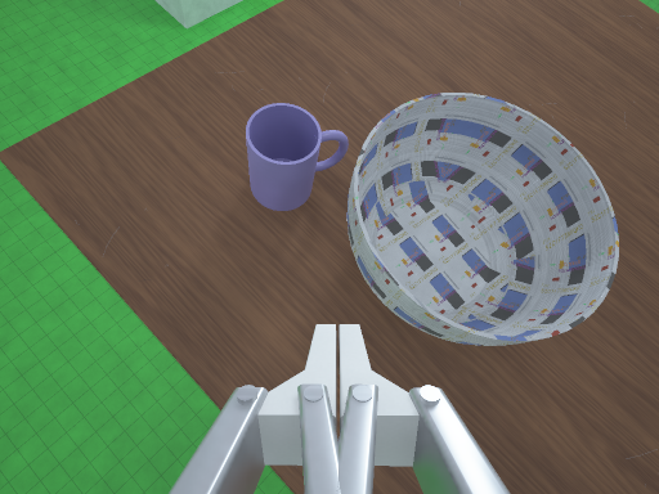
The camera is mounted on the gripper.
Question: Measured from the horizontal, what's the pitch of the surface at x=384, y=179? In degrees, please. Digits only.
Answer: 58

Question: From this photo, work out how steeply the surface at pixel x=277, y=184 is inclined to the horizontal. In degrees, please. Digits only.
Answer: 90

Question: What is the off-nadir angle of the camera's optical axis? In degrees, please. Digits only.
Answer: 24

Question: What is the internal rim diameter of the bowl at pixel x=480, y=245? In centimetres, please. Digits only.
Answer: 22.6

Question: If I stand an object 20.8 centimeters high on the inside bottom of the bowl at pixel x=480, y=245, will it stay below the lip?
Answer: no

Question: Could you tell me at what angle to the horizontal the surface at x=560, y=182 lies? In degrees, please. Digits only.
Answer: 85

